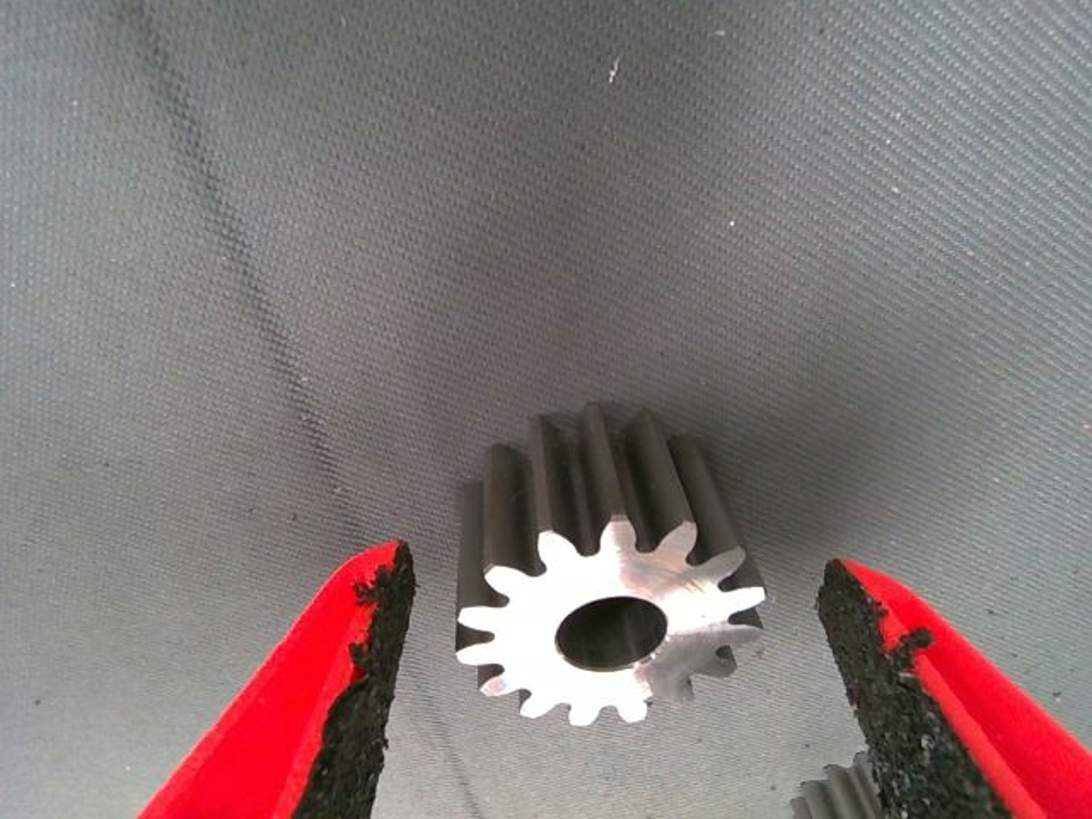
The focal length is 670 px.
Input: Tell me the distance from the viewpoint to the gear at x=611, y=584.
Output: 8.1 cm.
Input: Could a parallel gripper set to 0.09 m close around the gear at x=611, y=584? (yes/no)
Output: Yes.
